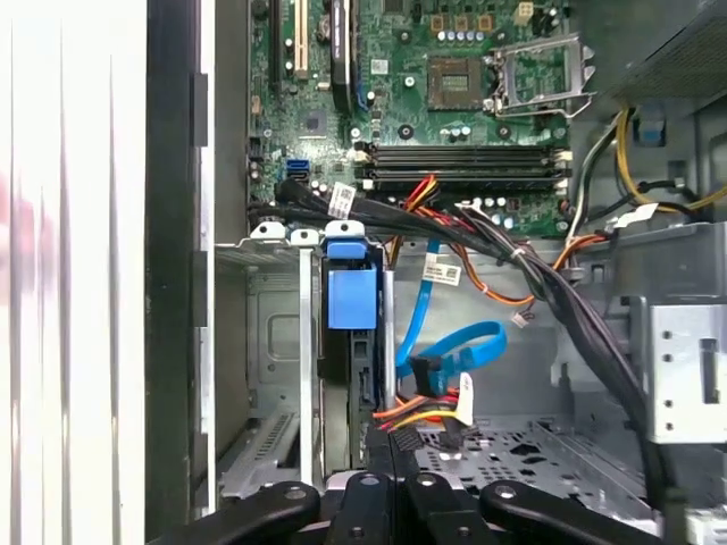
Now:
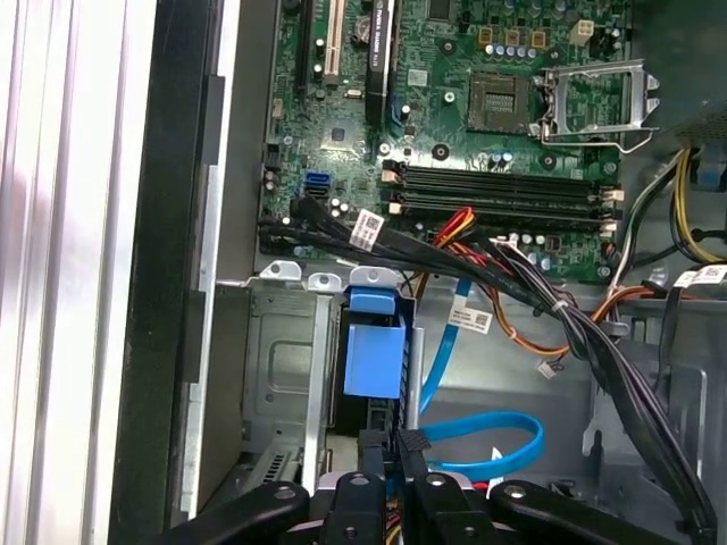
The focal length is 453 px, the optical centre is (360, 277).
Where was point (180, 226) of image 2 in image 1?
[181, 198]
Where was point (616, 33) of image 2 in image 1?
[553, 12]
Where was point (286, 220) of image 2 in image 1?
[272, 203]
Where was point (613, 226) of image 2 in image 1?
[565, 183]
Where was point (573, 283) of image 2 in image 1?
[536, 239]
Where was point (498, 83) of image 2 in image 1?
[452, 65]
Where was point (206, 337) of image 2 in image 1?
[210, 289]
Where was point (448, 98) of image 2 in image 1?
[408, 82]
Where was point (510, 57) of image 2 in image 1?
[461, 41]
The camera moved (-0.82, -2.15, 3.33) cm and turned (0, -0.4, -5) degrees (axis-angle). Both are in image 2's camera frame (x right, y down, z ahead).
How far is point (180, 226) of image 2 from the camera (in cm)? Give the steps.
Match in image 1: (181, 198)
Lens distortion: small
Without the rotation = (181, 198) rotated by (0, 0.4, 5) degrees = (192, 183)
Disparity in y = 183 − 226 = -43 px
Pixels from centre = 183 − 277 = -94 px
Depth = (focal length × move down − pixels from centre × move ahead) / disparity = (453 × (-2.15) − (-94) × 3.33) / (-43) = (-973.95 − (-313.02)) / (-43) = -660.93 / (-43) = 15.4 cm
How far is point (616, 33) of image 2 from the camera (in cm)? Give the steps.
Match in image 1: (553, 12)
Lens distortion: small
Without the rotation = (553, 12) rotated by (0, 0.4, 5) degrees = (579, 29)
Disparity in x = 579 − 616 = -37 px
Pixels from centre = 579 − 360 = 219 px
Depth = (focal length × move right − pixels from centre × move ahead) / disparity = (453 × (-0.82) − 219 × 3.33) / (-37) = (-371.46 − 729.27) / (-37) = -1100.73 / (-37) = 29.7 cm
